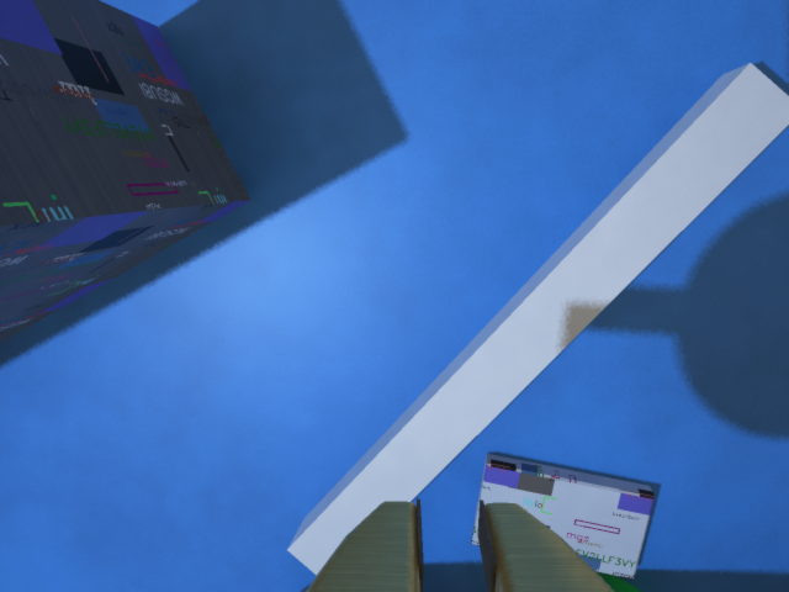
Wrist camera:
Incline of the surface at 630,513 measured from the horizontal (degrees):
0 degrees
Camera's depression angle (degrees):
75 degrees
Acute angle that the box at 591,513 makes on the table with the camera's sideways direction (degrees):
8 degrees
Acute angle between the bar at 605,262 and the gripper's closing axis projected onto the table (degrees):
50 degrees
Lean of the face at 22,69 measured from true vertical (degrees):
0 degrees
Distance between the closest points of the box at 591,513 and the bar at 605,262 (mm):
14 mm
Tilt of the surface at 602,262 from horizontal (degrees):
0 degrees
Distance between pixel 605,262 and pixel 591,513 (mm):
95 mm
